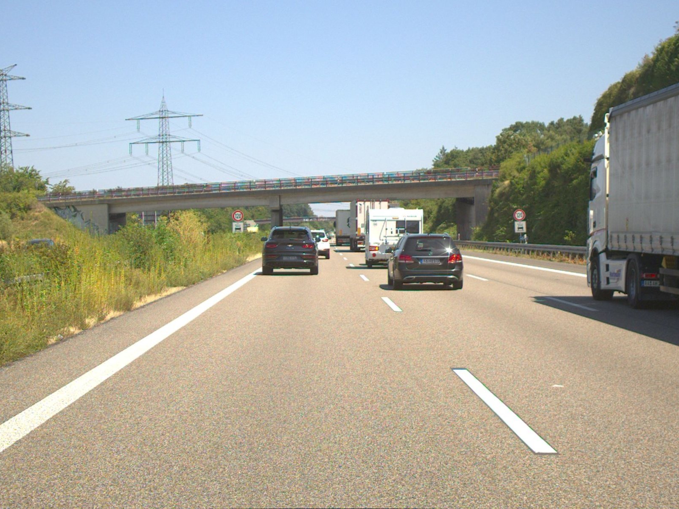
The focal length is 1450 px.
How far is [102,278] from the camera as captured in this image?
28.5m

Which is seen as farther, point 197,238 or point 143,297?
point 197,238

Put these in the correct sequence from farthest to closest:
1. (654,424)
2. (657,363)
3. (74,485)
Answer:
(657,363)
(654,424)
(74,485)

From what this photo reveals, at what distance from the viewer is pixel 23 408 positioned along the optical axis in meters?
12.3

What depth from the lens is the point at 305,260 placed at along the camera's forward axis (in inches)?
1951

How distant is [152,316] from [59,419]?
13664 mm

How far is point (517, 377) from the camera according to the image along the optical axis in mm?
15062

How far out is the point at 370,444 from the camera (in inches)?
406

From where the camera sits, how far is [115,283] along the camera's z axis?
29.9 m

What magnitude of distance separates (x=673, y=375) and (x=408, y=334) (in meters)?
6.52

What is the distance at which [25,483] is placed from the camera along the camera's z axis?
8652 millimetres

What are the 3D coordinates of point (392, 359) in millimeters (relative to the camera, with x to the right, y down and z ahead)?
(623, 1233, 17180)

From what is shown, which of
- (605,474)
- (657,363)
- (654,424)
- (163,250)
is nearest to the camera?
(605,474)

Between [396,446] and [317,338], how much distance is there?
10368 mm

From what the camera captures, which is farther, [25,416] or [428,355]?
[428,355]

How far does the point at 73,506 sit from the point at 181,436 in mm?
2747

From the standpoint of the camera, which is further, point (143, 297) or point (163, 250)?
point (163, 250)

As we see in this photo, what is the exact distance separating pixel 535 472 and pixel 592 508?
3.97ft

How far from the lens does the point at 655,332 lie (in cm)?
2169

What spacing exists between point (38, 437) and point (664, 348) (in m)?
10.4

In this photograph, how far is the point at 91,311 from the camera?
22.8 meters

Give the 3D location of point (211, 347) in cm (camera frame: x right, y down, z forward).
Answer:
(-165, 119, 1878)

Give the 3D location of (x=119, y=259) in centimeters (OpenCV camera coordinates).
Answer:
(-502, 12, 3306)
